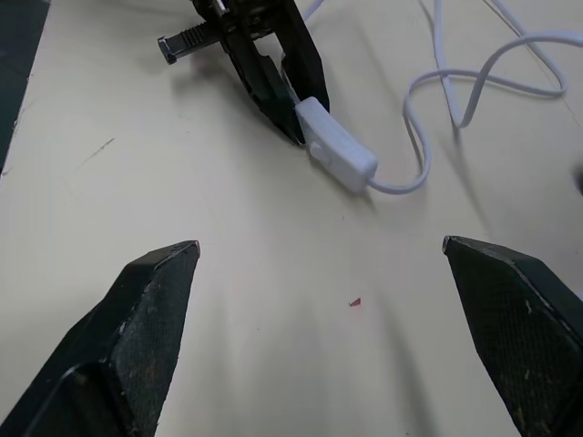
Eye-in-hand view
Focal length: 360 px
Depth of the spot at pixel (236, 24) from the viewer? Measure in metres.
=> In this image, the depth of the spot at pixel (236, 24) is roughly 0.202 metres.
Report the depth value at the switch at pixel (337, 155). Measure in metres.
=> The distance between the lens and the switch at pixel (337, 155) is 0.188 metres.
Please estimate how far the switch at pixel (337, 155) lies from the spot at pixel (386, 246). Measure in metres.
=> Straight-line distance, the switch at pixel (337, 155) to the spot at pixel (386, 246): 0.056 metres.
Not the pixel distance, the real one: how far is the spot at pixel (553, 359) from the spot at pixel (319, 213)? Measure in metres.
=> As the crow flies, the spot at pixel (553, 359) to the spot at pixel (319, 213) is 0.142 metres.
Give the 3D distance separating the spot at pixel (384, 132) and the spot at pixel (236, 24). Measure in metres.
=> As the crow flies, the spot at pixel (384, 132) to the spot at pixel (236, 24) is 0.112 metres.
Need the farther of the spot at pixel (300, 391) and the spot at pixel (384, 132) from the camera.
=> From the camera's viewpoint, the farther of the spot at pixel (300, 391) and the spot at pixel (384, 132) is the spot at pixel (384, 132).
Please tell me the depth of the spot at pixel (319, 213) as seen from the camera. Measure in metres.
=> The spot at pixel (319, 213) lies at roughly 0.197 metres from the camera.
